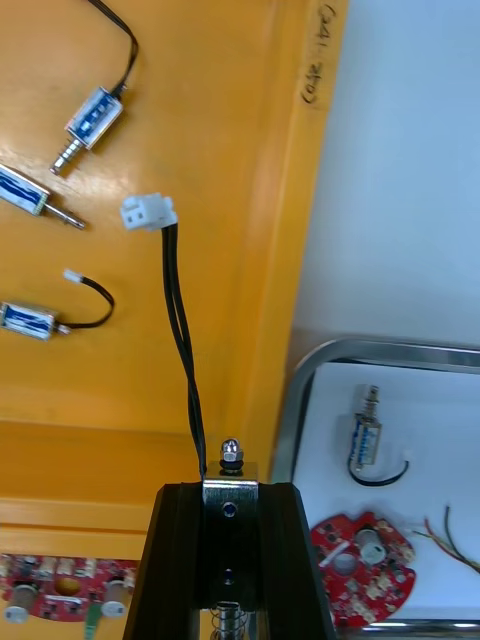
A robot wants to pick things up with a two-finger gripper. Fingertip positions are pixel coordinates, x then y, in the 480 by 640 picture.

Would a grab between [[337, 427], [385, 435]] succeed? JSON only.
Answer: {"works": true}

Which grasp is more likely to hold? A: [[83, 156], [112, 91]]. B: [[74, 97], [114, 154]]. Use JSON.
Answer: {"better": "B", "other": "too_narrow"}

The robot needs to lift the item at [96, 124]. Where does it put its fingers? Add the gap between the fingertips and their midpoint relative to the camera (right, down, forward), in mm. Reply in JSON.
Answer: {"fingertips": [[69, 98], [125, 148]], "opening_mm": 38, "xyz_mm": [-74, -103, 216]}

